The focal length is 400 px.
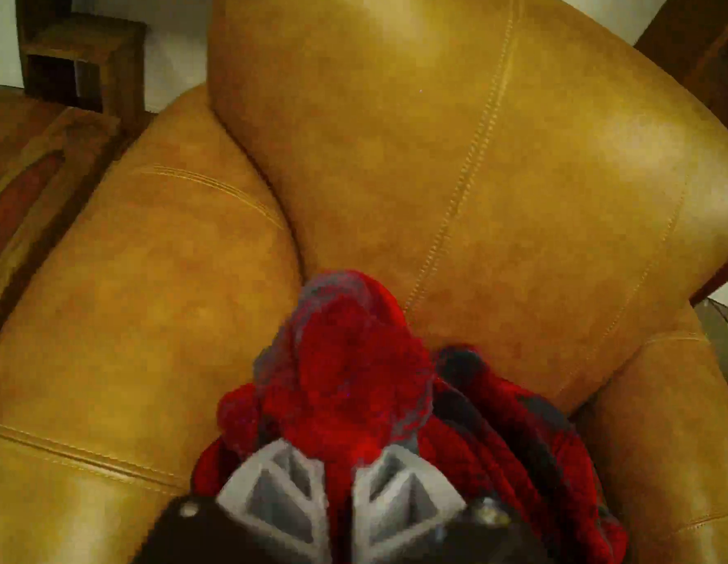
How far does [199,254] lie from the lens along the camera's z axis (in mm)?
349

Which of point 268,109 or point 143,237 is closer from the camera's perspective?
point 143,237

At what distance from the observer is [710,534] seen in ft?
1.34

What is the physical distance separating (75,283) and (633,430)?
0.72 metres

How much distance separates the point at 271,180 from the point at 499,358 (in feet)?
1.17

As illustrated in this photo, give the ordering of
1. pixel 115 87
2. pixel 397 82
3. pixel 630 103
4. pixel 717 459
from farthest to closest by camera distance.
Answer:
1. pixel 115 87
2. pixel 717 459
3. pixel 630 103
4. pixel 397 82

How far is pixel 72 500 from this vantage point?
0.20 m

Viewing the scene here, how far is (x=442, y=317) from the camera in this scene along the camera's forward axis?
47.1 centimetres

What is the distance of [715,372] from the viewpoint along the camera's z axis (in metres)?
0.57

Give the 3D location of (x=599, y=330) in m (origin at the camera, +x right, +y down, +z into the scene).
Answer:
(0.314, 0.061, 0.516)

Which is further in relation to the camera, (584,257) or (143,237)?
(584,257)

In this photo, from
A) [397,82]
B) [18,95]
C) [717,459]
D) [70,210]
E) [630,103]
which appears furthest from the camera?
[18,95]

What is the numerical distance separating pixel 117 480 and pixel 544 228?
453 millimetres

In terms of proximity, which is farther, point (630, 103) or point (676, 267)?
point (676, 267)

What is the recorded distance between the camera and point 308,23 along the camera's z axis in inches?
14.07

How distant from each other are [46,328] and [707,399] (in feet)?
2.68

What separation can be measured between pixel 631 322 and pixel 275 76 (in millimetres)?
537

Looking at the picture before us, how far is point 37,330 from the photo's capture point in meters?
0.27

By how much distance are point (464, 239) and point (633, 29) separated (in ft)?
4.53

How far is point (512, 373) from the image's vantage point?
529mm

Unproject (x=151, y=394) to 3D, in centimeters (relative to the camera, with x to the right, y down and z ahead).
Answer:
(-14.8, 7.7, 25.9)

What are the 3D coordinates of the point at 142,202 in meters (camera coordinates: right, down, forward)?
(-0.211, -0.080, 0.367)

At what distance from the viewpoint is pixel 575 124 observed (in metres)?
0.41
